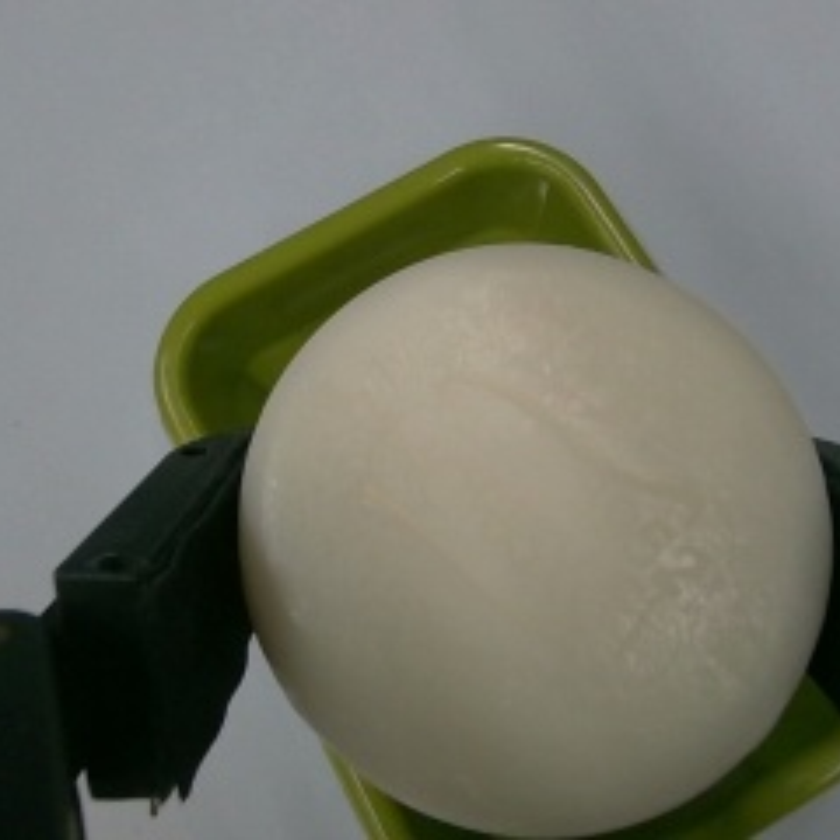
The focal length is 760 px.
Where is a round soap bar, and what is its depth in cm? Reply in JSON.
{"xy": [537, 533], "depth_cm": 7.0}
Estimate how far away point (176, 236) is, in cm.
18.5
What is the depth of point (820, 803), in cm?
15.1
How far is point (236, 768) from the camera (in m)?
0.156
